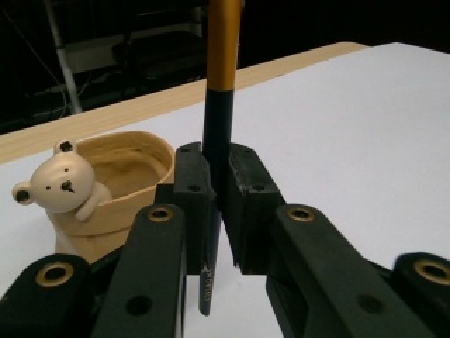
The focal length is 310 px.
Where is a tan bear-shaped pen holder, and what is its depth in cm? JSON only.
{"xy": [94, 182], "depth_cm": 15.1}
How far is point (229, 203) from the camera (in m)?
0.092
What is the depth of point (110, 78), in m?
2.035
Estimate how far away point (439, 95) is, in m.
0.392
